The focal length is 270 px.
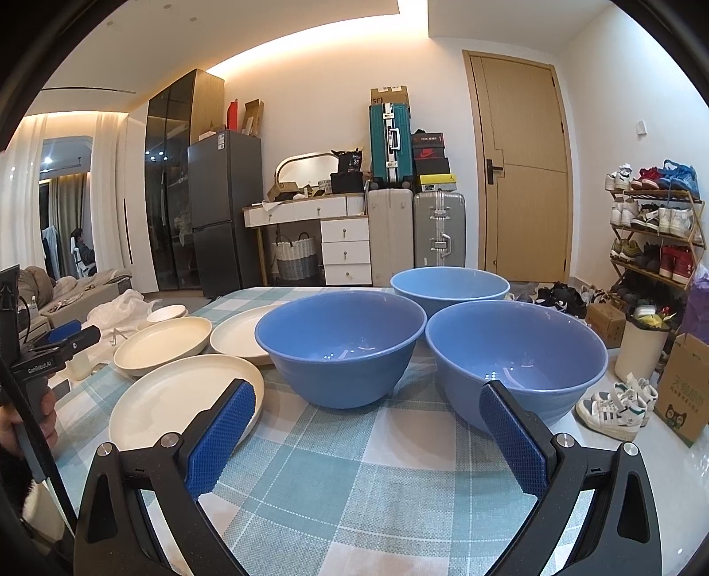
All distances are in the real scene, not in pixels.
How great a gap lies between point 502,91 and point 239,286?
11.103 ft

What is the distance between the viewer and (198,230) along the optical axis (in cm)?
231.6

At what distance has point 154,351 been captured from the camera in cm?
41.8

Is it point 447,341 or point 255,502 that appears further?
point 447,341

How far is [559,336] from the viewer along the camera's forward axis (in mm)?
266

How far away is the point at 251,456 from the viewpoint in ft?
0.74

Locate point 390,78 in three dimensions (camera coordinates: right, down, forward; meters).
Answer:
(0.242, -2.366, 2.074)

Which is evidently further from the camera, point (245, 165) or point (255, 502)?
point (245, 165)

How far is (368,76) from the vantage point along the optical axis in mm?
2076

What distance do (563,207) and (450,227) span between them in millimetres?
1297

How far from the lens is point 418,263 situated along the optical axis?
2289 millimetres

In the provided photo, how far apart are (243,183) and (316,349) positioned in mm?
2554

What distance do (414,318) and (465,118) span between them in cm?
279.1

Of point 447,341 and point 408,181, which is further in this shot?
point 408,181

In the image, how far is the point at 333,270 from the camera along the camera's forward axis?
7.899ft

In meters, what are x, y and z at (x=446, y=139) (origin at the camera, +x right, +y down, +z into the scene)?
(0.785, -1.648, 2.235)

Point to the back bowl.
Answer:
(449, 285)

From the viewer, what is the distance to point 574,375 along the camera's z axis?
8.73 inches
